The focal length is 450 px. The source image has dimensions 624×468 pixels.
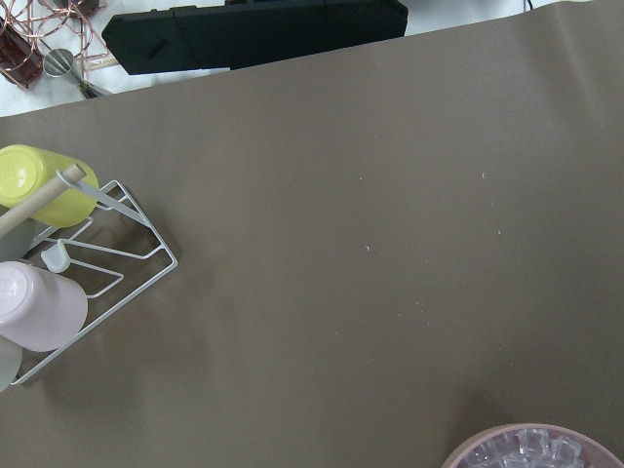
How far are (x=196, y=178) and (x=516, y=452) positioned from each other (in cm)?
45.6

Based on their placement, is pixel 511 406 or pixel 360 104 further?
pixel 360 104

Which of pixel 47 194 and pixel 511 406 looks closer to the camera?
pixel 47 194

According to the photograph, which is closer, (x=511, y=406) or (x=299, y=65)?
(x=511, y=406)

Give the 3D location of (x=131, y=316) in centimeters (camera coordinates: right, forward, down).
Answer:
(-21.2, 53.0, 9.3)

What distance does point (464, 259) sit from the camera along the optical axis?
1.733 feet

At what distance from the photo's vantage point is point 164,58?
62.8 cm

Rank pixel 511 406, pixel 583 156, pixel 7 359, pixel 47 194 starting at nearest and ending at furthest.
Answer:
1. pixel 47 194
2. pixel 7 359
3. pixel 511 406
4. pixel 583 156

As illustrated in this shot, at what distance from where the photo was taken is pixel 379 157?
557 millimetres

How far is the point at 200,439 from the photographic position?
1.639ft

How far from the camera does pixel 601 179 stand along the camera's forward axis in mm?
541

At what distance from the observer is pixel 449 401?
1.635ft

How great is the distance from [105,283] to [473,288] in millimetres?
430

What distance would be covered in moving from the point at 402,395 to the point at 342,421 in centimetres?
7.2

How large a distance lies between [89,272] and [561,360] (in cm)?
55.2

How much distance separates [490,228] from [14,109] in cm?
71.1

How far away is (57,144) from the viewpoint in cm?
57.6

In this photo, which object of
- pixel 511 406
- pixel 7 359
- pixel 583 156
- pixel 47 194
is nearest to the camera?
pixel 47 194

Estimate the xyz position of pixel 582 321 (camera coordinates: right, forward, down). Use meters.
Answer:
(0.304, 0.510, 0.095)

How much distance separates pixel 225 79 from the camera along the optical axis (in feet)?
1.918

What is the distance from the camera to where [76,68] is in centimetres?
60.8

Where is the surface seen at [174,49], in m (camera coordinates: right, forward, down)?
(-0.186, 0.610, -0.252)

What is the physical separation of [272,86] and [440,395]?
1.385ft
